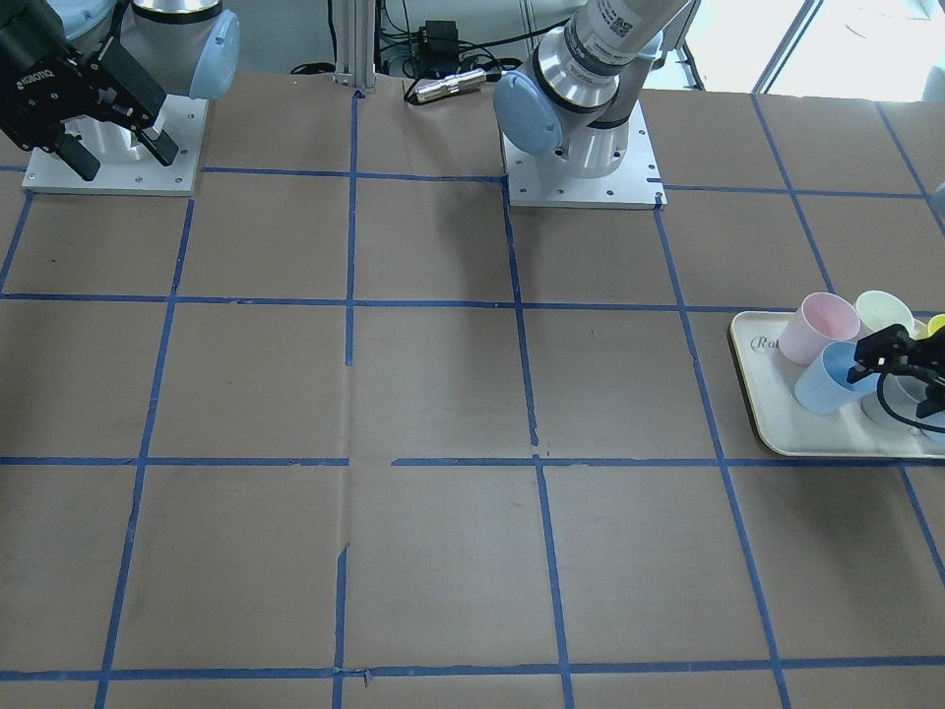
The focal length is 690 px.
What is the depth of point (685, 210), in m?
1.090
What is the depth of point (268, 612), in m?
0.762
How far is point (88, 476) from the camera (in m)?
0.828
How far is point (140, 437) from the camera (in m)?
0.855
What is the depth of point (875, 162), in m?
1.159
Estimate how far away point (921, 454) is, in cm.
89.3
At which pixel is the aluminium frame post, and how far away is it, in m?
(354, 19), 1.088 m
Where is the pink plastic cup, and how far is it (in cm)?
(822, 319), 93.4 cm
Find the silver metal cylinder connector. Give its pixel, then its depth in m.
(471, 81), 1.199 m
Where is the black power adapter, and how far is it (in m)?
(441, 36), 2.275 m
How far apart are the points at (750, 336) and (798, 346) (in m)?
0.066
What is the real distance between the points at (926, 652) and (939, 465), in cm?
25.2
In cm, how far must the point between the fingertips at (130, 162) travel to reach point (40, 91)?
8.7
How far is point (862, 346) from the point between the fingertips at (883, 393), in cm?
8.8
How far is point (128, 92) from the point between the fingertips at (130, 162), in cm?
9.9
